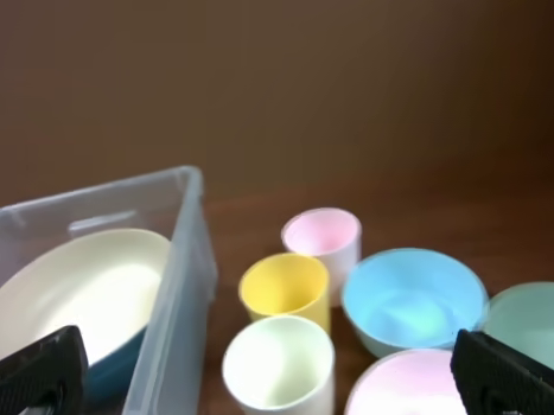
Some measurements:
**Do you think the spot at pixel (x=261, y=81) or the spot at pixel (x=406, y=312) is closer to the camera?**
The spot at pixel (x=406, y=312)

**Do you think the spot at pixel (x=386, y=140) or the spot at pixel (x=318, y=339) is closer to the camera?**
The spot at pixel (x=318, y=339)

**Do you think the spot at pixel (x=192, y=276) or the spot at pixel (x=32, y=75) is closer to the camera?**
The spot at pixel (x=192, y=276)

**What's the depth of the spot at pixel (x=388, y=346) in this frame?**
29.7 centimetres

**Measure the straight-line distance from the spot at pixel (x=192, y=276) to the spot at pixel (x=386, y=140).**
38.7 centimetres

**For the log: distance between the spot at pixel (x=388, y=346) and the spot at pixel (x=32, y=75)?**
57.8 centimetres

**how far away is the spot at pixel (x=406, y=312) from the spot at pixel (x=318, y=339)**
13.5 centimetres

